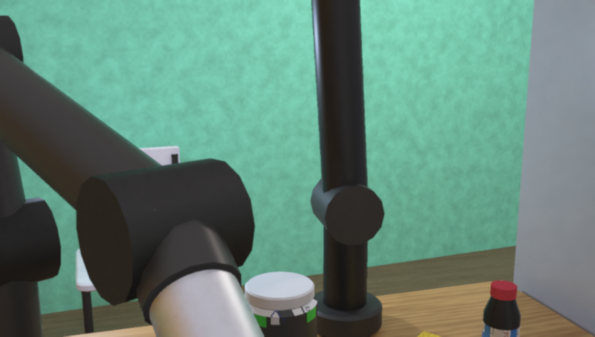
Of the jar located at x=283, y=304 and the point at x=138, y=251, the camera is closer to the point at x=138, y=251.
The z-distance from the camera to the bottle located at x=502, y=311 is 692 millimetres.
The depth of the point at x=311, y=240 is 3258 millimetres.
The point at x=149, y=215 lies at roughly 402 millimetres from the camera.
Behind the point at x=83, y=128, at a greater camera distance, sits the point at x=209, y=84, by 2405 millimetres.
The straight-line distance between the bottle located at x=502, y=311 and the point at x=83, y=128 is 505 millimetres.
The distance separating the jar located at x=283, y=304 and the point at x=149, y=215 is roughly 270 millimetres.
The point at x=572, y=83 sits 876 millimetres from the camera.
